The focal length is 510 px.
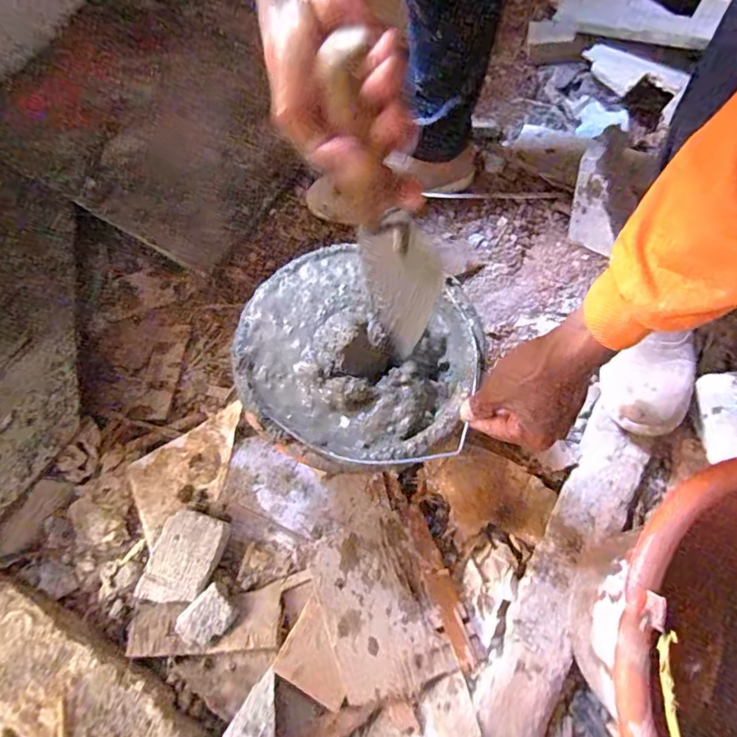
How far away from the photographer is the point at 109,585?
612mm

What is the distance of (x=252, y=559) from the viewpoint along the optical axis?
600mm

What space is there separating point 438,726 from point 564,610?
0.556ft

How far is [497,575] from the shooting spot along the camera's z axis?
56.1 centimetres

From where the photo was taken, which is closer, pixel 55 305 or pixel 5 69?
pixel 55 305

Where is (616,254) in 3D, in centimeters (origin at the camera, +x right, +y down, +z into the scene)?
(15.3, -7.0, 31.4)

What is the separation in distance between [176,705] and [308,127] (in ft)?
1.868

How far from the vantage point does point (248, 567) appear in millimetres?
596

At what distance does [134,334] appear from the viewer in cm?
74.1

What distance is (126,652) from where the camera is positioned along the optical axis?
1.833 feet

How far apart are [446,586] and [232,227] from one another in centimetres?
58.7

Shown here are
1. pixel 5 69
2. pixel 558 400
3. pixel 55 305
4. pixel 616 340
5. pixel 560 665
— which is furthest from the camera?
pixel 5 69

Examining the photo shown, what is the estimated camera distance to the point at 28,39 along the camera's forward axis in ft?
2.529

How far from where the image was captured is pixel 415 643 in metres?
0.535

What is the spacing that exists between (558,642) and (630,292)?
388 mm

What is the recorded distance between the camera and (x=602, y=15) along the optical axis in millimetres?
847

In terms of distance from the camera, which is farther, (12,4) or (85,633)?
(12,4)

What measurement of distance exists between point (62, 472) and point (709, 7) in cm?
112.4

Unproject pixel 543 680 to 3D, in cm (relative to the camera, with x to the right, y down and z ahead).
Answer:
(17.3, 30.7, 50.1)

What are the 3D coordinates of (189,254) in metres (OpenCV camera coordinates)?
(-0.271, -0.171, 0.767)

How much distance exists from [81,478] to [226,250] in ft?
1.229

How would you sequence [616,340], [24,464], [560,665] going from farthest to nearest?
[24,464] > [560,665] > [616,340]

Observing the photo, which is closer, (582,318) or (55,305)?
(582,318)
